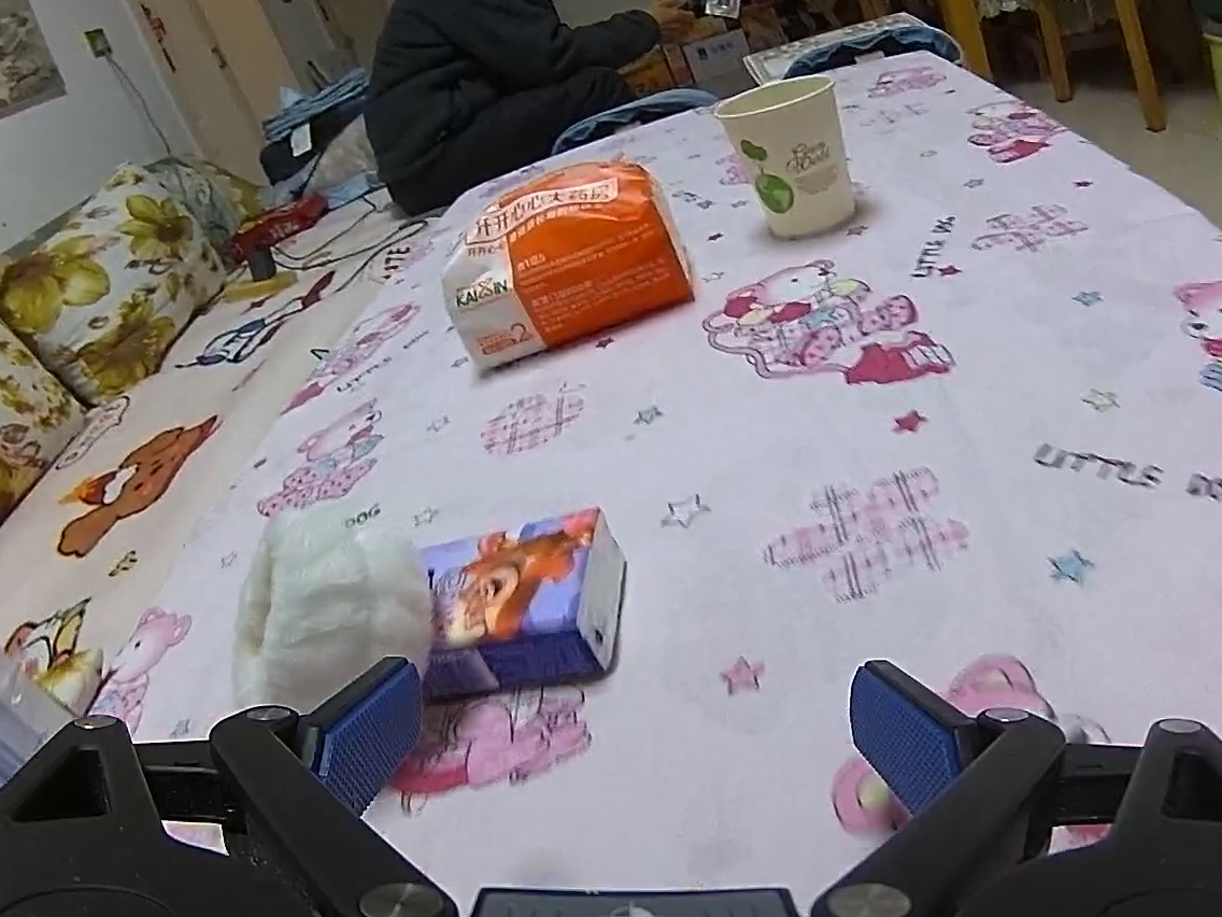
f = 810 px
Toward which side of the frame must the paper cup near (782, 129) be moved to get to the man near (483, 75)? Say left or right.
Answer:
left
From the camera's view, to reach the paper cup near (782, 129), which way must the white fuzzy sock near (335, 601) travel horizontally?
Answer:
right
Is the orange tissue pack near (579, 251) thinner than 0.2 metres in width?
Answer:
Yes.
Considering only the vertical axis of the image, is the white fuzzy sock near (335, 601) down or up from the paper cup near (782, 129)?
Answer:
down
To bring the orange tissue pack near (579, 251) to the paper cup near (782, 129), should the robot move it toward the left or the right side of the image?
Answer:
right
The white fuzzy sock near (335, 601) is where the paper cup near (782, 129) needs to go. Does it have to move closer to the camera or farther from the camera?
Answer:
closer
